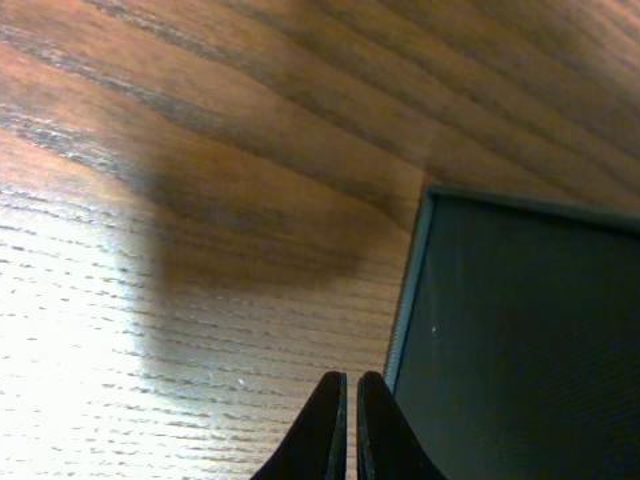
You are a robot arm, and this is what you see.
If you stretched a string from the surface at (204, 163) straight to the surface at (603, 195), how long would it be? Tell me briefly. Best guess: 12.8 cm.
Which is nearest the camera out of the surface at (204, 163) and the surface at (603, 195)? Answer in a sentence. I'd say the surface at (204, 163).
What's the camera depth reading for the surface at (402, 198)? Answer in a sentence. That's 12.0 cm.
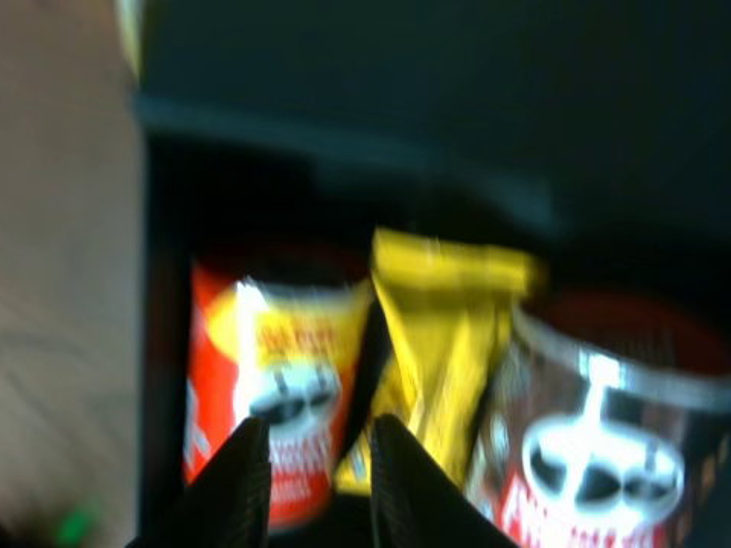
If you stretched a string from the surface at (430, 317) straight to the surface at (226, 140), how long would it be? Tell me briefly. Best guess: 9.3 cm.
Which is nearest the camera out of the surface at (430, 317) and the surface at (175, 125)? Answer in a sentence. I'd say the surface at (175, 125).
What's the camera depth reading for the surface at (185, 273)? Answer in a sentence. That's 17.6 cm.
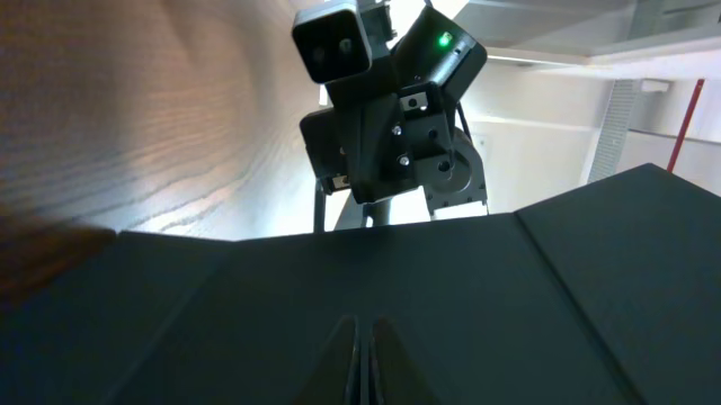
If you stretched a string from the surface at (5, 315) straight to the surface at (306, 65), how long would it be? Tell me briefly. Best guess: 20.9 cm.
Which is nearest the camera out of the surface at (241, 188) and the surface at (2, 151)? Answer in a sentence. I'd say the surface at (2, 151).
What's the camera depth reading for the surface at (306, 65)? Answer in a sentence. That's 23.5 cm.
